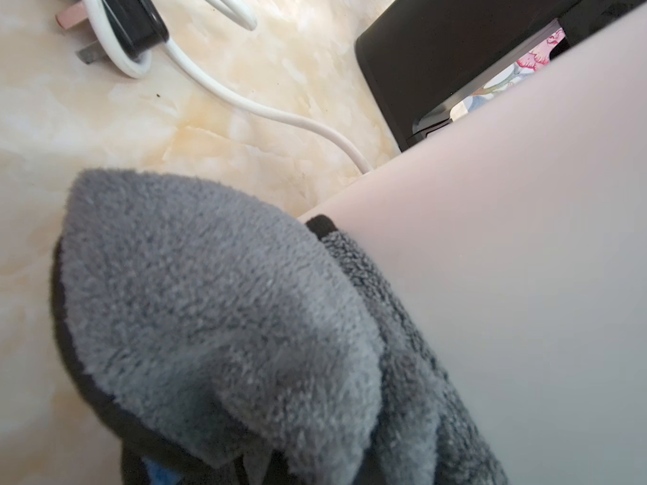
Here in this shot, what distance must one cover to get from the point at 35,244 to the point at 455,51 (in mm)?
322

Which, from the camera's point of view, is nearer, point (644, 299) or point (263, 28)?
point (644, 299)

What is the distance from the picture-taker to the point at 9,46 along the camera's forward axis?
13.2 centimetres

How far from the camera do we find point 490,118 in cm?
9.8

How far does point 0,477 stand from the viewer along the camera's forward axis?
0.324 feet

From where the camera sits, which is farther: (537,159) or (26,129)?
(26,129)

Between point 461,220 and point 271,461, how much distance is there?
0.071 m

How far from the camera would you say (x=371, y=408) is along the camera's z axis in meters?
0.062

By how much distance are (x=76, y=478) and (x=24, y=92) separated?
0.140 m

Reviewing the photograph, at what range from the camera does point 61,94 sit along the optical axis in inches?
5.49

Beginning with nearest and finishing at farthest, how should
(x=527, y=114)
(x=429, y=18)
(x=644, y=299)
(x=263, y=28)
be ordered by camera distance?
(x=644, y=299) < (x=527, y=114) < (x=263, y=28) < (x=429, y=18)

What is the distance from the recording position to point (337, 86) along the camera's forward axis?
295 millimetres

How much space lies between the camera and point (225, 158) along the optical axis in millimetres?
186

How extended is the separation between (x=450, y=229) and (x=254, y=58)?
20.8cm

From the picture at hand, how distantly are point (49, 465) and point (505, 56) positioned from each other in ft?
1.193

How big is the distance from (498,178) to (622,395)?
0.174 feet

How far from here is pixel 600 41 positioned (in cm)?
8.6

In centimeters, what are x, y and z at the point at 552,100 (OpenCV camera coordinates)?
(6.5, -3.8, 8.9)

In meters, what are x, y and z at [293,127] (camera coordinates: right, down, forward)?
(-0.022, -0.080, 0.235)

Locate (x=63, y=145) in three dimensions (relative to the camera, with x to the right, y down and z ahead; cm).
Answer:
(-11.0, -3.8, 13.5)

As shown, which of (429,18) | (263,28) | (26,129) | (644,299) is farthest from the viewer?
(429,18)

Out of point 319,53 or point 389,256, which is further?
point 319,53

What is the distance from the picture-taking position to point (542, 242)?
76 mm
